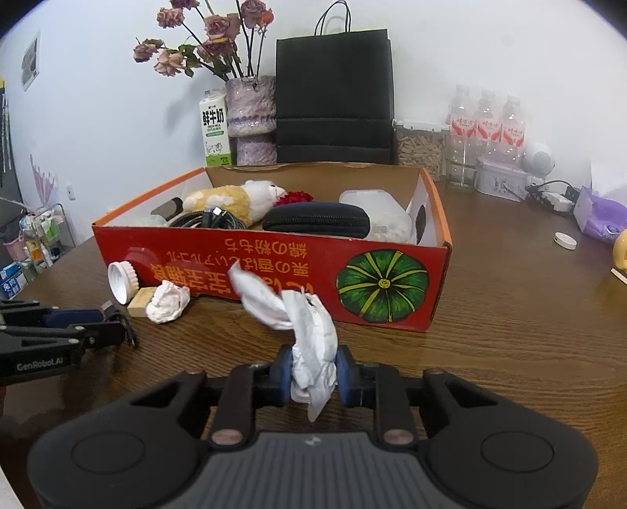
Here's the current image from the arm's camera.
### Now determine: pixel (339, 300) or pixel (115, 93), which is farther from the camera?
pixel (115, 93)

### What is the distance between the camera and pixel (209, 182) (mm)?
422

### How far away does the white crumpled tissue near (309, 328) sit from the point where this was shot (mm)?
130

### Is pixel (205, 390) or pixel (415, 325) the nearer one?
pixel (205, 390)

